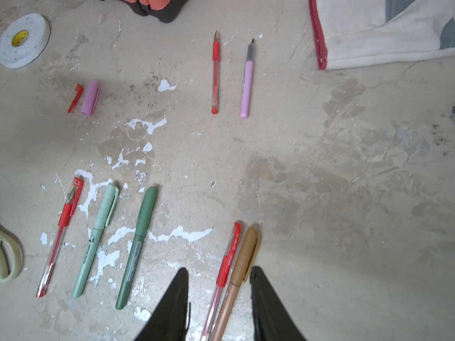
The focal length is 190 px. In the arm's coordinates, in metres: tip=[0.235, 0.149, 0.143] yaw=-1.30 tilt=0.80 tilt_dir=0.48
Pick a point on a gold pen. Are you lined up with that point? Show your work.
Gold pen: at (241, 263)
Spot straight below the gripper: (239, 255)
Error right in the image ≈ 0.002 m
Error up in the image ≈ -0.008 m
Image right, in the arm's axes = (cos(yaw), sin(yaw)) = (cos(-1.30), sin(-1.30)) = (0.267, -0.964)
Image up, in the arm's axes = (-sin(yaw), cos(yaw)) = (0.964, 0.267)
Move = error right × image right + error up × image up = 0.002 × (0.267, -0.964) + (-0.008) × (0.964, 0.267) = (-0.007, -0.004) m
Goal = tip + move = (0.235, 0.149) + (-0.007, -0.004) = (0.228, 0.145) m
Distance to move = √((-0.007)² + (-0.004)²) = 0.008 m
Lined up (within 0.02 m)? 0.008 < 0.02, so yes
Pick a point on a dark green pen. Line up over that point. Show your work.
Dark green pen: at (136, 245)
Spot straight below the gripper: (239, 255)
Error right in the image ≈ -0.123 m
Error up in the image ≈ 0.009 m
Image right, in the arm's axes = (cos(yaw), sin(yaw)) = (cos(-1.30), sin(-1.30)) = (0.267, -0.964)
Image up, in the arm's axes = (-sin(yaw), cos(yaw)) = (0.964, 0.267)
Move = error right × image right + error up × image up = -0.123 × (0.267, -0.964) + 0.009 × (0.964, 0.267) = (-0.024, 0.121) m
Goal = tip + move = (0.235, 0.149) + (-0.024, 0.121) = (0.211, 0.270) m
Distance to move = √((-0.024)² + 0.121²) = 0.123 m
Lined up already (within 0.02 m)? 0.123 ≥ 0.02, so no
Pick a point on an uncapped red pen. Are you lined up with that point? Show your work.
Uncapped red pen: at (215, 74)
Spot straight below the gripper: (239, 255)
Error right in the image ≈ -0.024 m
Error up in the image ≈ 0.230 m
Image right, in the arm's axes = (cos(yaw), sin(yaw)) = (cos(-1.30), sin(-1.30)) = (0.267, -0.964)
Image up, in the arm's axes = (-sin(yaw), cos(yaw)) = (0.964, 0.267)
Move = error right × image right + error up × image up = -0.024 × (0.267, -0.964) + 0.230 × (0.964, 0.267) = (0.215, 0.085) m
Goal = tip + move = (0.235, 0.149) + (0.215, 0.085) = (0.450, 0.234) m
Distance to move = √(0.215² + 0.085²) = 0.231 m
Lined up (within 0.02 m)? 0.231 ≥ 0.02, so no
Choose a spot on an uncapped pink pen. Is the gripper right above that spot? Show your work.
Uncapped pink pen: at (247, 82)
Spot straight below the gripper: (239, 255)
Error right in the image ≈ 0.022 m
Error up in the image ≈ 0.205 m
Image right, in the arm's axes = (cos(yaw), sin(yaw)) = (cos(-1.30), sin(-1.30)) = (0.267, -0.964)
Image up, in the arm's axes = (-sin(yaw), cos(yaw)) = (0.964, 0.267)
Move = error right × image right + error up × image up = 0.022 × (0.267, -0.964) + 0.205 × (0.964, 0.267) = (0.203, 0.034) m
Goal = tip + move = (0.235, 0.149) + (0.203, 0.034) = (0.438, 0.183) m
Distance to move = √(0.203² + 0.034²) = 0.206 m
Lined up (within 0.02 m)? 0.206 ≥ 0.02, so no
